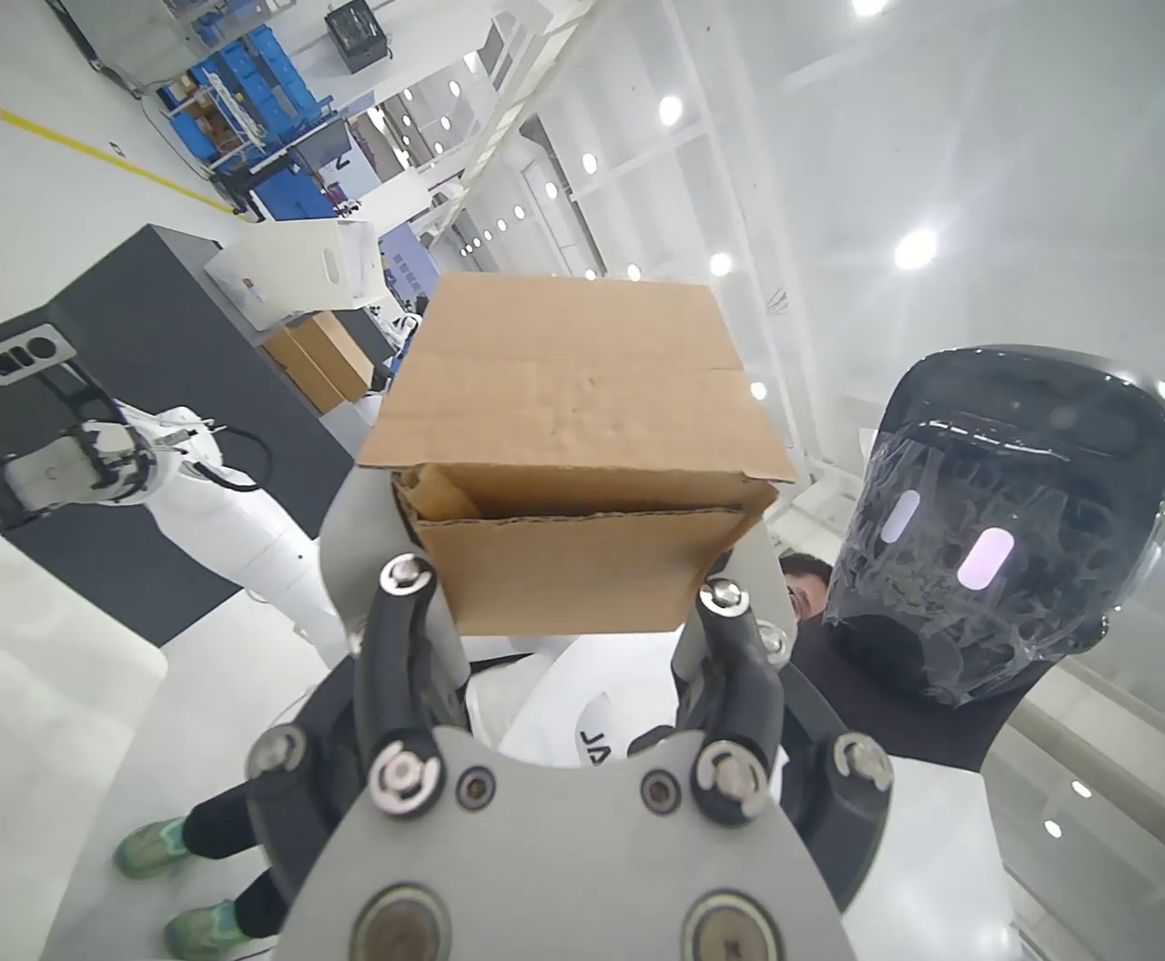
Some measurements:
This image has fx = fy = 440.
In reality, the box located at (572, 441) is 0.083 m wide.
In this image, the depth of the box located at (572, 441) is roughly 0.086 m.
